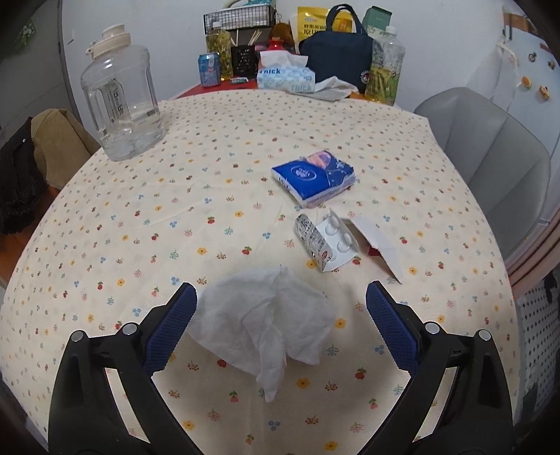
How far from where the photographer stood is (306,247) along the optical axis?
172mm

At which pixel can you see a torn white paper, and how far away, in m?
[380,245], 0.147 m

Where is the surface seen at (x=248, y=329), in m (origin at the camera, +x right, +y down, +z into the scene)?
(-0.019, 0.063, 0.116)

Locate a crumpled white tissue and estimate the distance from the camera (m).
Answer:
[266, 326], 0.116 m

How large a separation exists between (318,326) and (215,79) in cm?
68.3

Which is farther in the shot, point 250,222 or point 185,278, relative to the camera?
point 250,222

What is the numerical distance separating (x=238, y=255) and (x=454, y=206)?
26.7 cm

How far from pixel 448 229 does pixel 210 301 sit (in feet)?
0.803

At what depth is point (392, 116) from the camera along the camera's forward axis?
39.5 cm

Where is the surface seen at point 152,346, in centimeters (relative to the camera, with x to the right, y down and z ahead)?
(-4.7, 4.6, 6.0)

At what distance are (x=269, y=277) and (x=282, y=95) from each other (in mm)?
432

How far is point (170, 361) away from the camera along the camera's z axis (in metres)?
0.109

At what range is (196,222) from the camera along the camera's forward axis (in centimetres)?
18.7

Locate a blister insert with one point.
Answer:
(329,245)

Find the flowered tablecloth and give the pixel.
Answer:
[175, 228]

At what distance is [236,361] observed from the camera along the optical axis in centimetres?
11.0

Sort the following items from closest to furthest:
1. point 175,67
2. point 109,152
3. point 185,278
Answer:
point 185,278, point 109,152, point 175,67

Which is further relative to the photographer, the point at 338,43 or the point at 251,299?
the point at 338,43

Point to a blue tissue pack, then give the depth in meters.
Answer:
(315,177), 0.199 meters

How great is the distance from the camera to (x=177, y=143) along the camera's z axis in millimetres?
288

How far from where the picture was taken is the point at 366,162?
0.256 meters

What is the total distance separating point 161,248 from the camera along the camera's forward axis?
168 mm

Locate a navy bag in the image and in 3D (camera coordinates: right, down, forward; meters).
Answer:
(336, 53), at (0.155, -0.469, 0.437)
